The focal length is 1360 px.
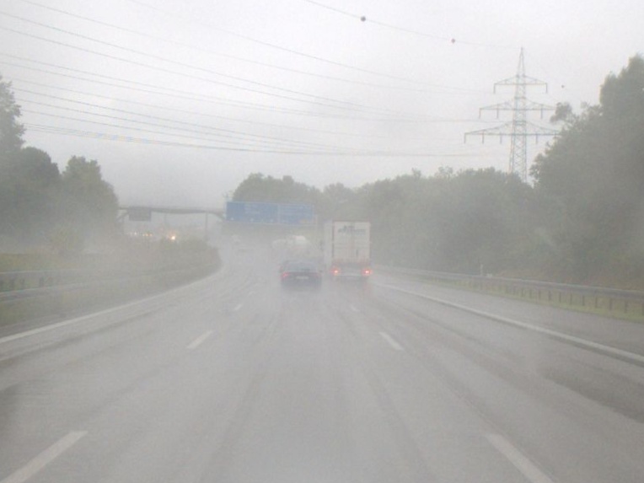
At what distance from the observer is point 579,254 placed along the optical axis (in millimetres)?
65434

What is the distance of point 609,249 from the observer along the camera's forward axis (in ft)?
212

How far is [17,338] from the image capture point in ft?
86.6

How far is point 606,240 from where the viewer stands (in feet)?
214

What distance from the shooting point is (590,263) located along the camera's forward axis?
65236 millimetres
